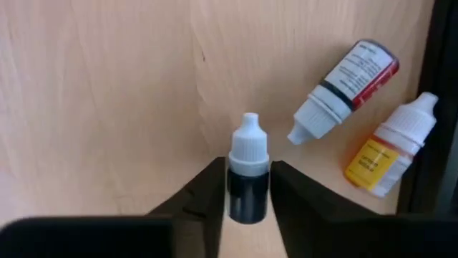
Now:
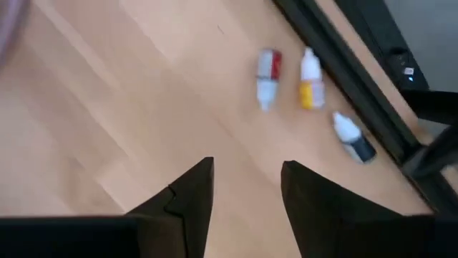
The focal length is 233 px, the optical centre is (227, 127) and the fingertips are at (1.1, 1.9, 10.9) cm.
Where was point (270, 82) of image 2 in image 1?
[344, 106]
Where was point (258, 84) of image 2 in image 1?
[311, 95]
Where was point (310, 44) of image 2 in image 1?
[440, 91]
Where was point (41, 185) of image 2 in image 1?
out of view
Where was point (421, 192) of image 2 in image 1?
out of view
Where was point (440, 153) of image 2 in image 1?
out of view
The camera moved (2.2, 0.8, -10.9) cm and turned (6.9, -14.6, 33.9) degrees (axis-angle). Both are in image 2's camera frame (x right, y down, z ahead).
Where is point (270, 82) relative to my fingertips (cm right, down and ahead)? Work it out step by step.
Match in image 1: (344, 106)
Lens distortion: small
Corrected for the turn = (344, 106) rotated by (-6.9, 14.6, -33.9) degrees = (393, 42)
Parallax in x = 393 - 270 = 123 px
Pixels from centre = 393 - 227 = 166 px
Depth = (focal length * move right - pixels from centre * move ahead) / parallax = (233 * 2.2 - 166 * (-10.9)) / 123 = (512.6 - (-1809.4)) / 123 = 2322 / 123 = 18.9 cm
Right of the camera = (x - centre x) * depth / focal length = (270 - 227) * 18.9 / 233 = 3.5 cm
Down from the camera = (y - centre y) * depth / focal length = (82 - 127) * 18.9 / 233 = -3.7 cm
Offset = (right, down, depth) - fingertips = (3.5, -3.7, 18.9) - (1.1, 1.9, 10.9) = (2.4, -5.6, 8.0) cm
Is that point where the fingertips would close? no
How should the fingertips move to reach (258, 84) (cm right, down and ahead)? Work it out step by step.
Match in image 1: (311, 95)
Lens distortion: small
Corrected for the turn = (311, 95) rotated by (-6.9, 14.6, -33.9) degrees = (351, 56)
Parallax in x = 351 - 258 = 93 px
Pixels from centre = 351 - 227 = 124 px
Depth = (focal length * move right - pixels from centre * move ahead) / parallax = (233 * 2.2 - 124 * (-10.9)) / 93 = (512.6 - (-1351.6)) / 93 = 1864.2 / 93 = 20.0 cm
Right of the camera = (x - centre x) * depth / focal length = (258 - 227) * 20.0 / 233 = 2.7 cm
Down from the camera = (y - centre y) * depth / focal length = (84 - 127) * 20.0 / 233 = -3.7 cm
Offset = (right, down, depth) - fingertips = (2.7, -3.7, 20.0) - (1.1, 1.9, 10.9) = (1.6, -5.6, 9.1) cm
Is that point where the fingertips would close? no
